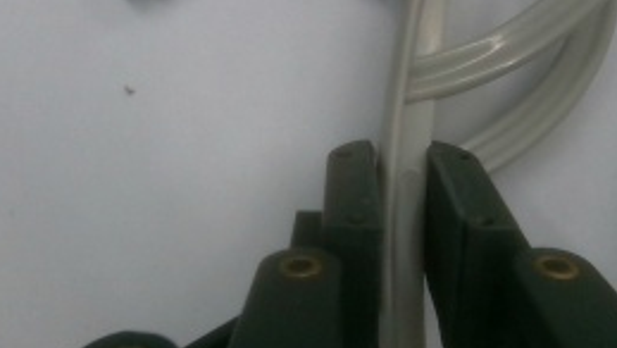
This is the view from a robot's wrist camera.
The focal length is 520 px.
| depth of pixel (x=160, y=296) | 117 millimetres. |
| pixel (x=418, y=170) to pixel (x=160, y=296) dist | 64 millimetres. |
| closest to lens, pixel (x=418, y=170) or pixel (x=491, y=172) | Pixel (x=418, y=170). |
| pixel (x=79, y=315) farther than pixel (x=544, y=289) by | 55 millimetres. |
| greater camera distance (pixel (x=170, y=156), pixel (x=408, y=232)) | Pixel (x=170, y=156). |
